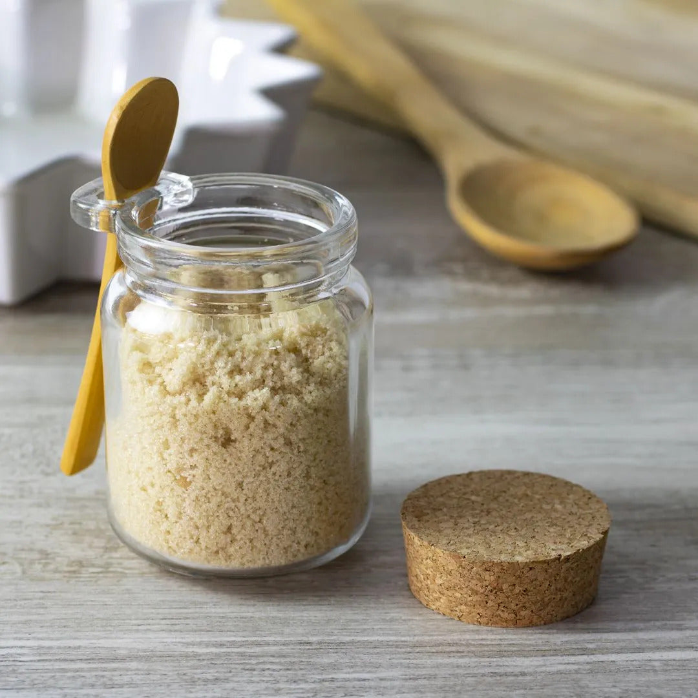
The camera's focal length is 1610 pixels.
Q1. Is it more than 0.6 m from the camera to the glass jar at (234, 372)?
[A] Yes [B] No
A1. B

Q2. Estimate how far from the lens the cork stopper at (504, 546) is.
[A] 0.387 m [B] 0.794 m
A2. A

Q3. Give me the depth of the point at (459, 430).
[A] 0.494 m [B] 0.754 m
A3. A

